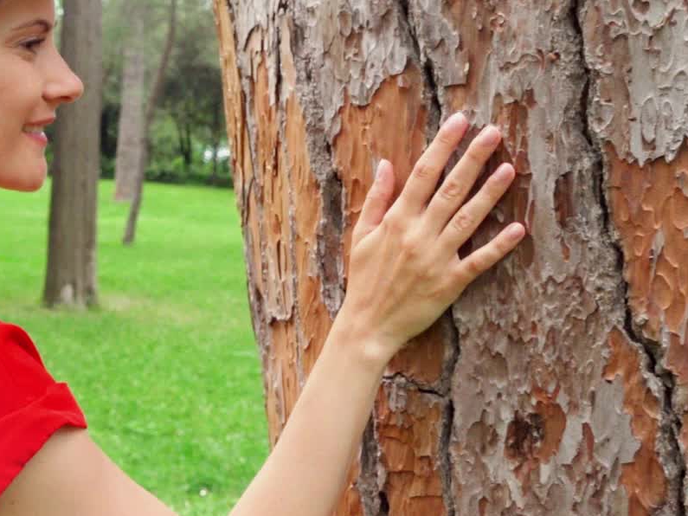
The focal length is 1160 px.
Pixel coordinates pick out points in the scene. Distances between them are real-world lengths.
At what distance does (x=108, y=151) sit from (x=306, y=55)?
129 ft

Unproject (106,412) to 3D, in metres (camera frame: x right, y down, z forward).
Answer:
(-1.54, 1.01, 7.62)

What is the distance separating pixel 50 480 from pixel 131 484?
11 cm

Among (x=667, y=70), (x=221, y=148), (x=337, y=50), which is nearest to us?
(x=667, y=70)

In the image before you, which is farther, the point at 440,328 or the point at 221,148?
the point at 221,148

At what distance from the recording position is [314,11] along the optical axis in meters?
1.66

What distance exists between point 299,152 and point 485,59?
38 centimetres

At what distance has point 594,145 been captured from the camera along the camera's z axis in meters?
1.42

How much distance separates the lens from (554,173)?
1.45m

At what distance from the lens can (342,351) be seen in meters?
1.56

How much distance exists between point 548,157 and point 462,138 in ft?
0.40

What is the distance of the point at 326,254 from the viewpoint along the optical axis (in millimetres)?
1710

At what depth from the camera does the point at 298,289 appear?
180cm

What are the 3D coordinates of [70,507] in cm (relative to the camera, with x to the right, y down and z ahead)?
(-32, 29, 137)

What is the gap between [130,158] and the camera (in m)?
27.3

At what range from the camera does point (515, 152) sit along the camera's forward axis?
148 cm

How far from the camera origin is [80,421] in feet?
4.56

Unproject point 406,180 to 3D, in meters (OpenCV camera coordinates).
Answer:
(0.09, -0.11, 1.58)

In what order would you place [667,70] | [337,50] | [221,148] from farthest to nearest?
1. [221,148]
2. [337,50]
3. [667,70]

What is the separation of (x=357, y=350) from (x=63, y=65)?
1.85ft

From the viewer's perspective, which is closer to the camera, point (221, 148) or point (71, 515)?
point (71, 515)

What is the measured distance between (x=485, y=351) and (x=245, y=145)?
2.18ft
